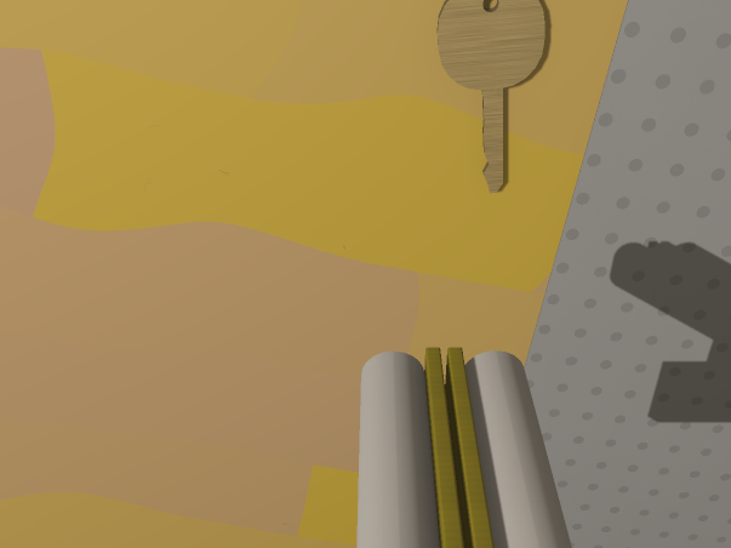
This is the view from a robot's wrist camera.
What distance is the point at (560, 238) from the robot's fingertips in inches? Leave out the unit. Answer: 4.8
how far away is the key at (491, 58) from the camera in this shot
Give it in inches. Leave out the unit. Answer: 7.4
Which way to the key at (491, 58) from the tool tip, left or right? Answer: right
How far do the fingertips need to slide left or right to match up with the point at (32, 159) in inches? Leave out the unit. Use signs: + is right. Answer: -4.4
how much further forward from fingertips to the point at (32, 159)
Give it in inches. Leave out the unit. Answer: 4.4
